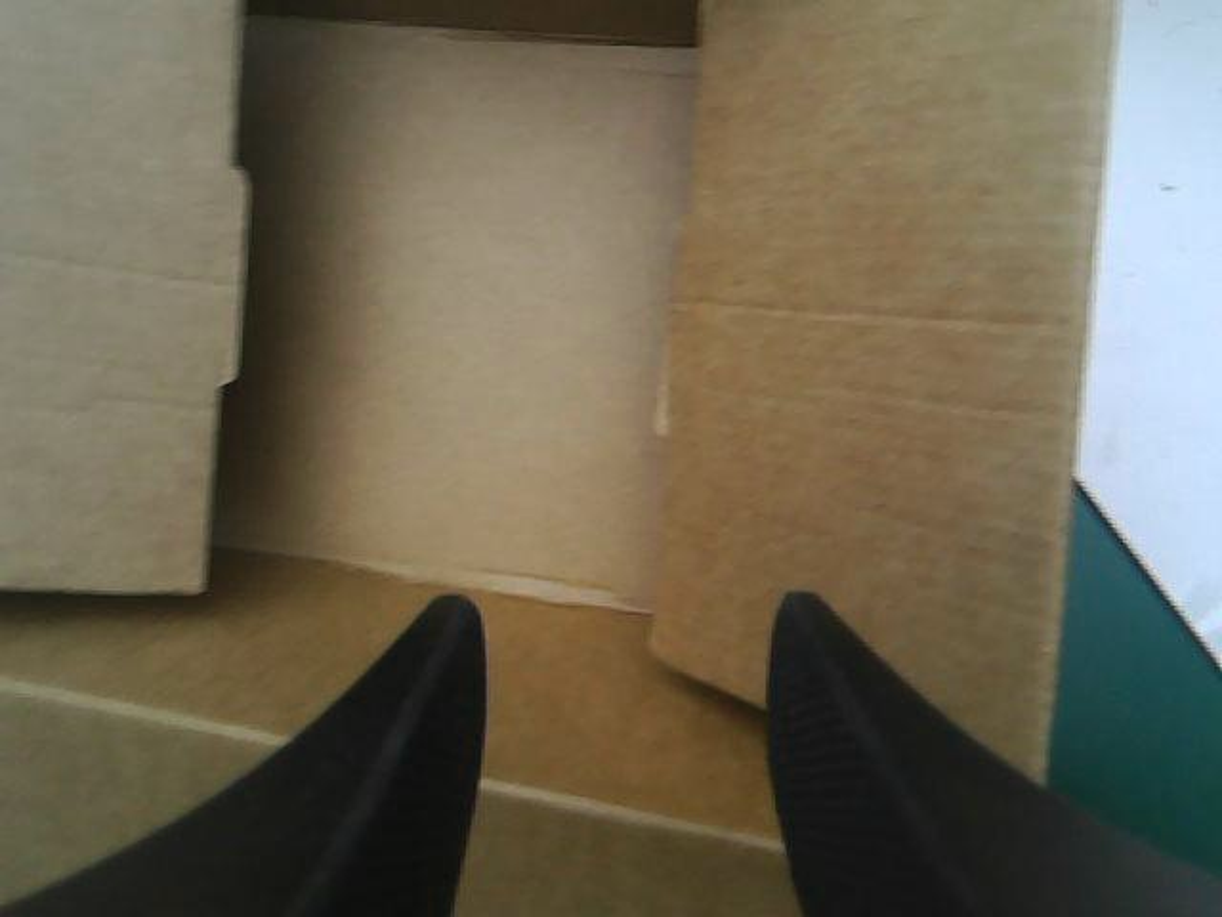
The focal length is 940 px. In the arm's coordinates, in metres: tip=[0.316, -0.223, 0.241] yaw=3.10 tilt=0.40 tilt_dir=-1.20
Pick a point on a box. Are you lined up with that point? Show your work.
Box: pixel (459, 325)
Where the gripper would land: (703, 523)
Error right in the picture: about -0.082 m
Error up in the picture: about 0.062 m
Picture right, in the arm's axes = (cos(yaw), sin(yaw)) = (cos(3.10), sin(3.10)) = (-0.999, 0.042)
Picture up, in the arm's axes = (-sin(yaw), cos(yaw)) = (-0.042, -0.999)
Move = error right * picture right + error up * picture up = -0.082 * (-0.999, 0.042) + 0.062 * (-0.042, -0.999) = (0.079, -0.065) m
Goal = tip + move = (0.316, -0.223) + (0.079, -0.065) = (0.395, -0.288) m
Distance to move = sqrt(0.079^2 + (-0.065)^2) = 0.102 m
Lined up (within 0.02 m)? 0.102 >= 0.02, so no
